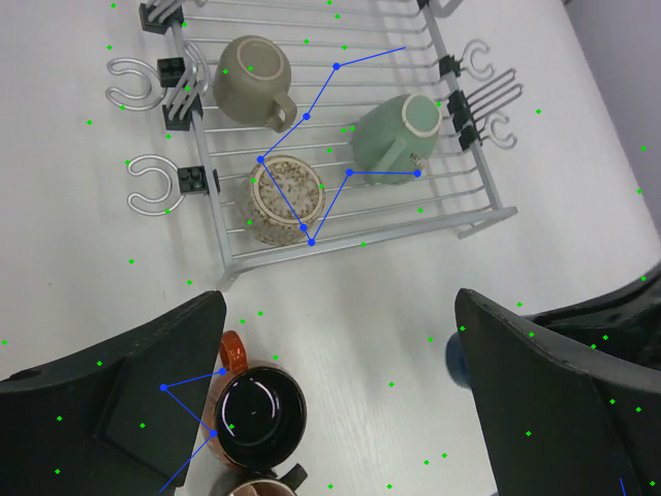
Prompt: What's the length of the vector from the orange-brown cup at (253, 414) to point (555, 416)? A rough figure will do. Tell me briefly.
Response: Straight-line distance, the orange-brown cup at (253, 414) to point (555, 416): 0.30 m.

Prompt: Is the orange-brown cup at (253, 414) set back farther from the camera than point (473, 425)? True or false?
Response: false

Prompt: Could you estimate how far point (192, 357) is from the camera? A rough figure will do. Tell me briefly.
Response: Seen from the camera, point (192, 357) lies at a depth of 0.12 m.

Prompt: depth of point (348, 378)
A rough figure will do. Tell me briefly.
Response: Point (348, 378) is at a depth of 0.40 m.

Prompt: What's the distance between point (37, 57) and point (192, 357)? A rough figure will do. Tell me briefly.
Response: Point (192, 357) lies at a distance from point (37, 57) of about 0.39 m.

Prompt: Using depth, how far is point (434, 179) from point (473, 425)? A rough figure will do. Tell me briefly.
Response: distance from point (434, 179) to point (473, 425) is roughly 0.29 m

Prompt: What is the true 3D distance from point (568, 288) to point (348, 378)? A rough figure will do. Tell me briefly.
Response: From point (568, 288) to point (348, 378) it is 0.35 m.

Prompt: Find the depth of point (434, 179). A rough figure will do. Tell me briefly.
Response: The distance between the lens and point (434, 179) is 0.50 m.

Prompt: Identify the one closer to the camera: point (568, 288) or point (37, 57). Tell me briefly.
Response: Point (568, 288) and point (37, 57) differ in depth, and the closer of them is point (37, 57).

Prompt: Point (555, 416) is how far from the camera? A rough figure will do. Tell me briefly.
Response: From the lens, point (555, 416) is about 0.08 m away.

